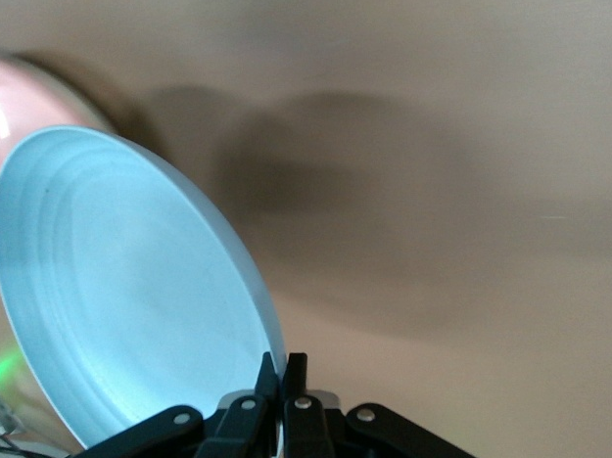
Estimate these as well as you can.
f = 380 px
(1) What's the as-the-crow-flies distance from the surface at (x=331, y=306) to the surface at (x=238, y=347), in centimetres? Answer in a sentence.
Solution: The estimated distance from the surface at (x=238, y=347) to the surface at (x=331, y=306) is 16.7 cm.
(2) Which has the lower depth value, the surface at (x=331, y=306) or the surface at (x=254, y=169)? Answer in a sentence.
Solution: Of the surface at (x=331, y=306) and the surface at (x=254, y=169), the camera is closer to the surface at (x=254, y=169).
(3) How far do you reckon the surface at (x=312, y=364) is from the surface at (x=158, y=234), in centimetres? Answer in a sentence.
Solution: The surface at (x=158, y=234) lies at a distance from the surface at (x=312, y=364) of about 26.1 cm.
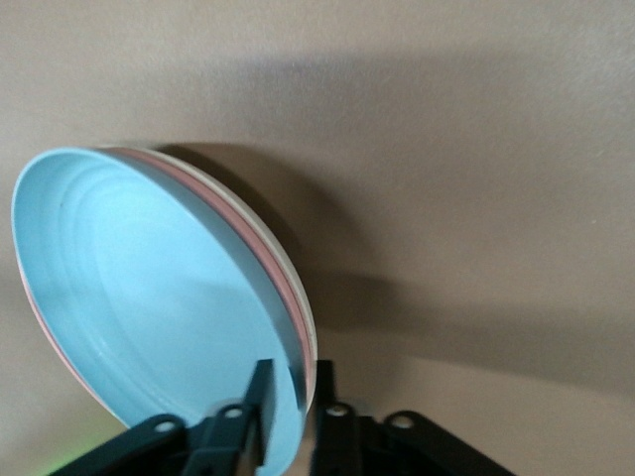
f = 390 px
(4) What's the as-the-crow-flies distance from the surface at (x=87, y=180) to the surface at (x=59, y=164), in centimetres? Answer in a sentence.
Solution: The estimated distance from the surface at (x=59, y=164) to the surface at (x=87, y=180) is 1.7 cm.
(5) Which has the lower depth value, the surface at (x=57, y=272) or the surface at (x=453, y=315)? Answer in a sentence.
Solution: Of the surface at (x=57, y=272) and the surface at (x=453, y=315), the camera is closer to the surface at (x=453, y=315).
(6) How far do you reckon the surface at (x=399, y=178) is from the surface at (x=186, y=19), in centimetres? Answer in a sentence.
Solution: The surface at (x=186, y=19) lies at a distance from the surface at (x=399, y=178) of about 11.8 cm.
